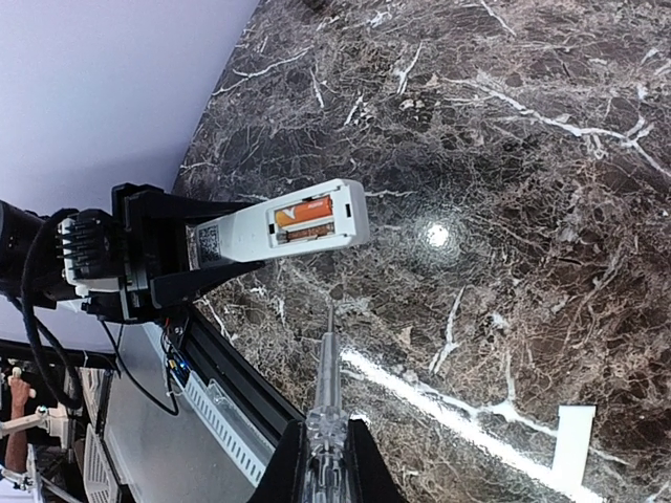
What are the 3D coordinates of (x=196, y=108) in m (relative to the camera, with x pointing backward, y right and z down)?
(-0.691, -0.275, -0.307)

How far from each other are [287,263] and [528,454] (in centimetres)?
30.3

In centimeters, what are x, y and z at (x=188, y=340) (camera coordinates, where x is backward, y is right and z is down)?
(-51.3, -21.0, 13.4)

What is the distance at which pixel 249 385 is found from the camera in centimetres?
40.0

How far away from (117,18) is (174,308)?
2.102 ft

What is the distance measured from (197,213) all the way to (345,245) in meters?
0.109

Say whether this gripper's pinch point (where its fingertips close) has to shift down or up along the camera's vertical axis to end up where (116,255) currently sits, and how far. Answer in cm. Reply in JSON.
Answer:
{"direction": "up", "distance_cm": 5.0}

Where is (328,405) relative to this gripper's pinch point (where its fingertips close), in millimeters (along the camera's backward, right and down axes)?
(-3, 1, -8)

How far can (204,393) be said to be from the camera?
45.4 centimetres

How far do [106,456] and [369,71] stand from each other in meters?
1.034

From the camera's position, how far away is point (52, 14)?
0.426 metres

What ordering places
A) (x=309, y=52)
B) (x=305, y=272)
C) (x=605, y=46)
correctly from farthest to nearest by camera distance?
(x=309, y=52) → (x=305, y=272) → (x=605, y=46)

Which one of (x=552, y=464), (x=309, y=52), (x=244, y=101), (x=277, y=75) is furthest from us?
(x=244, y=101)

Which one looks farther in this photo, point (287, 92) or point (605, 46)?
point (287, 92)

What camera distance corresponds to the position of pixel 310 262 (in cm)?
37.7

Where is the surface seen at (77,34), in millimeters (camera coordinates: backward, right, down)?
(-475, -465, -409)

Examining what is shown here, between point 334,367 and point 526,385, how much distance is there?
181 millimetres

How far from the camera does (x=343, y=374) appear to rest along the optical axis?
319 mm

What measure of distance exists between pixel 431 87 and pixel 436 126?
48mm

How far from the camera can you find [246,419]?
390mm

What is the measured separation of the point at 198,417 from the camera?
0.455 metres

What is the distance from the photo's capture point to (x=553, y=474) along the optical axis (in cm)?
18.0

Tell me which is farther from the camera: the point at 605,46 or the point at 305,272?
the point at 305,272

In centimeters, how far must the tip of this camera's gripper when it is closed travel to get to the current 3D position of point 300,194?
14.0

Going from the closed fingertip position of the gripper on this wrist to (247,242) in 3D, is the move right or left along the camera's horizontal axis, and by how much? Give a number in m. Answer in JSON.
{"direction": "left", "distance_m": 0.052}

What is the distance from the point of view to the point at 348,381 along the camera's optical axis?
0.314 m
